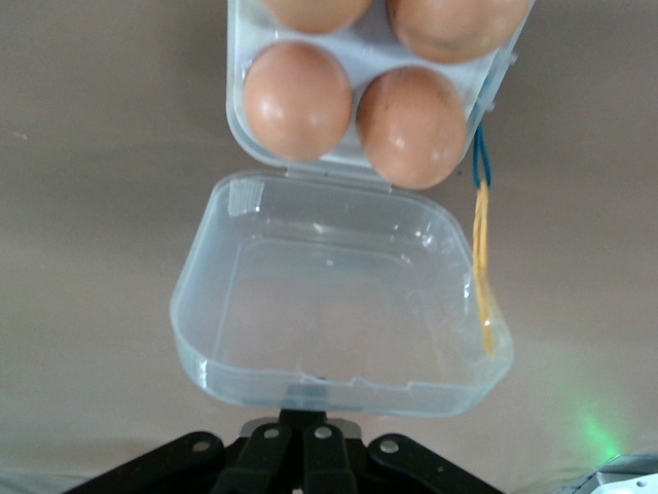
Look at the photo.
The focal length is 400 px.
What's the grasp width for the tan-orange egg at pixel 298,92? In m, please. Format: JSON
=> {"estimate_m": 0.041}
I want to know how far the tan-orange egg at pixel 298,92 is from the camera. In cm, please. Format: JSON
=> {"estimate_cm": 14.6}
